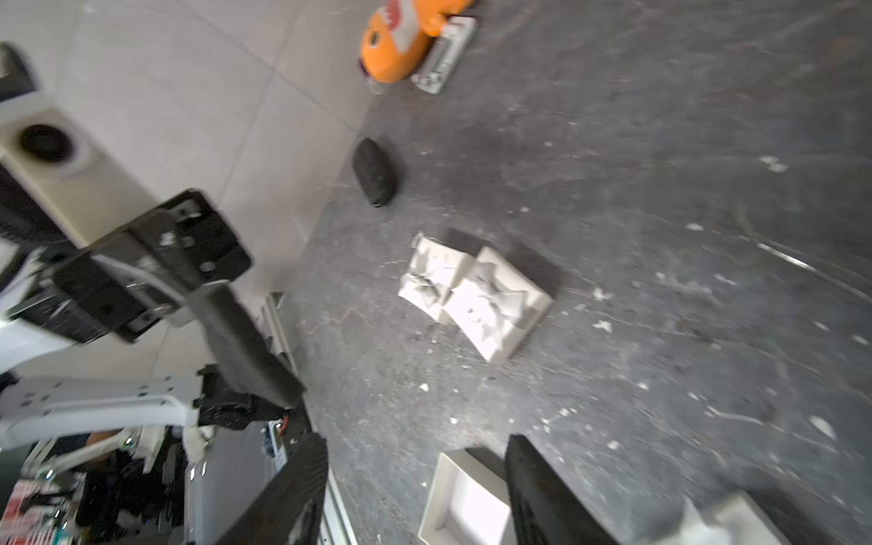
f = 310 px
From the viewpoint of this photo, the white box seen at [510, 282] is twenty-seven centimetres away.
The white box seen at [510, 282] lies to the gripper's right.
